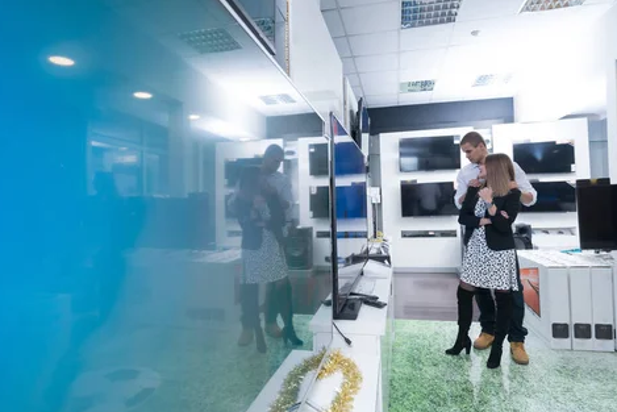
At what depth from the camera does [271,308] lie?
0.76m

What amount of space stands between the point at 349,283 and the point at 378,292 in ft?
0.77

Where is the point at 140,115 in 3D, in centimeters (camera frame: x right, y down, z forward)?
(-20, -11, 40)

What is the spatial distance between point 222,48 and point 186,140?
0.72ft

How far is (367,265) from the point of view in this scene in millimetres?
2801

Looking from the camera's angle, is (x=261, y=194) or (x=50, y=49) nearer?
(x=50, y=49)

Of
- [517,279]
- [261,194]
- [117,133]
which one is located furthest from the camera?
[517,279]

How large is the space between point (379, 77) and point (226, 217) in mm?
5618

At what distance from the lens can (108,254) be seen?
14.1 inches

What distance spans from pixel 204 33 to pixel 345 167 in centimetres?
125

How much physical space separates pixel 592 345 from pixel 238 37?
3.64 metres

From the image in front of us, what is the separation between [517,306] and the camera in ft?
8.85

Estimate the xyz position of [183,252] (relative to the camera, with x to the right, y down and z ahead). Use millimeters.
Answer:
(-171, 63, 470)

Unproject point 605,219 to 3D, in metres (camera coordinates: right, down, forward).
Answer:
(2.67, 0.12, 3.01)

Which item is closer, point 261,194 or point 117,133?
point 117,133

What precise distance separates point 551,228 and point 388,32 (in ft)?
13.9

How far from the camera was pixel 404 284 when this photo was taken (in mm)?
5260

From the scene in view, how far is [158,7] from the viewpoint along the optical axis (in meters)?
0.46

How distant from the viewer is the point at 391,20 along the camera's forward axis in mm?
3922

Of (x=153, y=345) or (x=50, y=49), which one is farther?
(x=153, y=345)

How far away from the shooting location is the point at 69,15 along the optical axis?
331 millimetres

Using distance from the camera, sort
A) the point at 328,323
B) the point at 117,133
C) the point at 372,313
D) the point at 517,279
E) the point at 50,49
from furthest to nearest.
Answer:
the point at 517,279
the point at 372,313
the point at 328,323
the point at 117,133
the point at 50,49

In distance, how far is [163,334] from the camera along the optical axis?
0.43 meters
